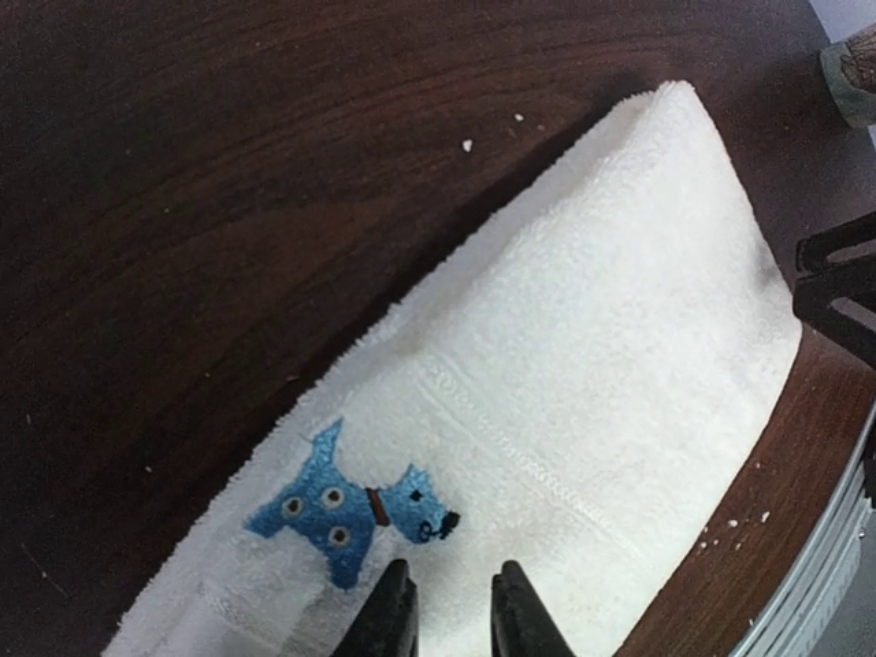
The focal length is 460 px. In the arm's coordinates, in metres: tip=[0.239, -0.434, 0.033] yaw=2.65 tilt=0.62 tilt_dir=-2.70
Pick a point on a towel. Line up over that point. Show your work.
Towel: pixel (557, 407)
Where the gripper would land: (450, 577)
Error right in the picture ≈ 0.026 m
Error up in the picture ≈ 0.039 m
Picture right, in the arm's axes = (cos(yaw), sin(yaw)) = (cos(2.65), sin(2.65)) = (-0.882, 0.472)
Picture up, in the arm's axes = (-sin(yaw), cos(yaw)) = (-0.472, -0.882)
Move = error right × picture right + error up × picture up = 0.026 × (-0.882, 0.472) + 0.039 × (-0.472, -0.882) = (-0.041, -0.022) m
New position = tip + move = (0.239, -0.434) + (-0.041, -0.022) = (0.198, -0.456) m
Distance to move = √((-0.041)² + (-0.022)²) = 0.047 m
Lined up to begin with (within 0.02 m)? 0.047 ≥ 0.02, so no
